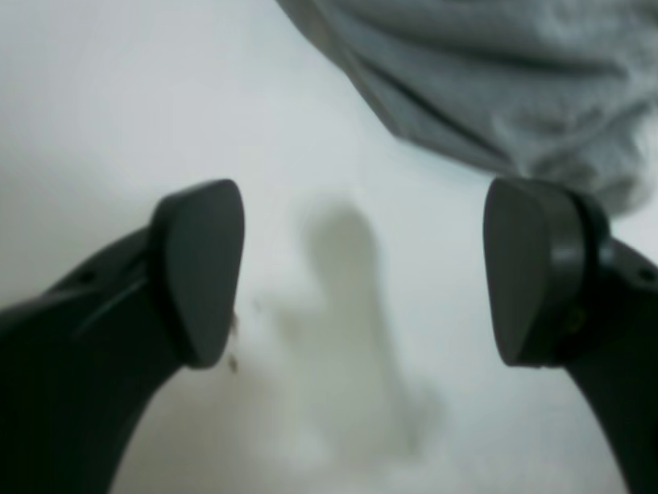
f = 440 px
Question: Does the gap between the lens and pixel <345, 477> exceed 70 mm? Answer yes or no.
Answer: Yes

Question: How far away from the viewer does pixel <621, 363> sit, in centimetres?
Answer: Roughly 6.9 cm.

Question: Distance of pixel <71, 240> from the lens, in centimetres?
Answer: I'd estimate 20.8 cm.

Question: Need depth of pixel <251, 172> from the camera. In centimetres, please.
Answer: Around 21.0 cm.

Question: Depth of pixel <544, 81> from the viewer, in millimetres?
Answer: That's 174 mm.

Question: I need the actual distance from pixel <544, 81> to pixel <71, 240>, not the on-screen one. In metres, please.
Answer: I'd say 0.218 m.

